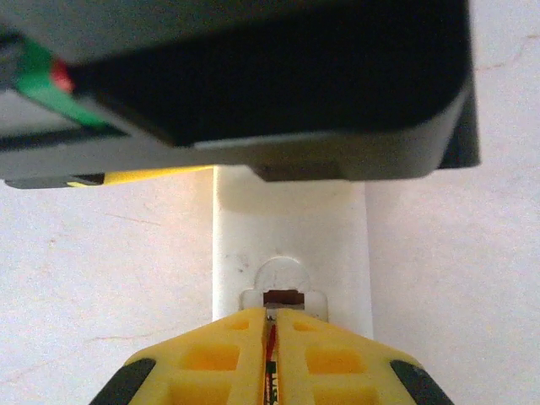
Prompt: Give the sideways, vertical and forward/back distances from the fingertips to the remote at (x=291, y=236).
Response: 0.5cm right; 2.0cm up; 1.2cm forward

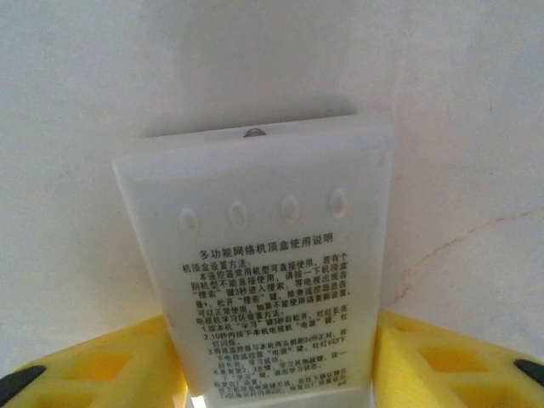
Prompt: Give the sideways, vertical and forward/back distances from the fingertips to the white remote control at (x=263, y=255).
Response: 0.3cm left; 3.6cm up; 1.7cm back

